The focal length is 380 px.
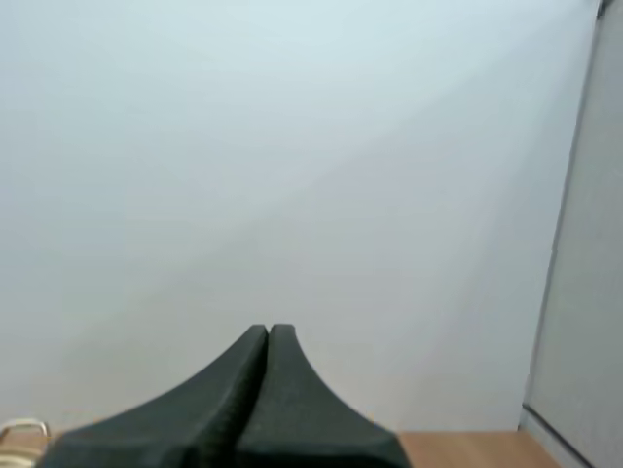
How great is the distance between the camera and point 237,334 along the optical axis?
0.515 metres

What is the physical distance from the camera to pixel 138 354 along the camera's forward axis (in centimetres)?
50.8

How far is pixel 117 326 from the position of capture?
0.497 meters

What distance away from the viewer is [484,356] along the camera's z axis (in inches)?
22.24

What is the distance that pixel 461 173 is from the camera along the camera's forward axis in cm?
50.1

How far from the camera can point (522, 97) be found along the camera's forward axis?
19.32 inches

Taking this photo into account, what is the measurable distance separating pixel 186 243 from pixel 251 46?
0.252 m

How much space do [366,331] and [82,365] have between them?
390 millimetres

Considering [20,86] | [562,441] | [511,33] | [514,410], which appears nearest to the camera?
[20,86]

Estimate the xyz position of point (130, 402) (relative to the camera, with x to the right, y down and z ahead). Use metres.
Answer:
(-0.255, 0.229, 0.522)

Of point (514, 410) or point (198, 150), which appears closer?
point (198, 150)

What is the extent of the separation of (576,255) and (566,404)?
20.7 cm

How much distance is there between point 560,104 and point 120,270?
61.9 centimetres

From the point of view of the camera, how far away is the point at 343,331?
1.738ft

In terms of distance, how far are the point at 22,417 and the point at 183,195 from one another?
0.383m

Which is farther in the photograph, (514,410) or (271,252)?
(514,410)

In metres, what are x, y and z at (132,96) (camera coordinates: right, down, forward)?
(-0.211, -0.166, 0.438)

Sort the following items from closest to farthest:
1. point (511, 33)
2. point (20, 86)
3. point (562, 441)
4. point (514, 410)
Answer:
point (20, 86) < point (511, 33) < point (562, 441) < point (514, 410)

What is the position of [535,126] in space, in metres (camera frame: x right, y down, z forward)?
(0.297, -0.149, 0.501)

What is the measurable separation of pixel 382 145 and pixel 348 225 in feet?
0.365

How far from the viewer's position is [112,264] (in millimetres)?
479

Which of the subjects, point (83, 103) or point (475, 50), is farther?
point (475, 50)

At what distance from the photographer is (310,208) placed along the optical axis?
0.487m
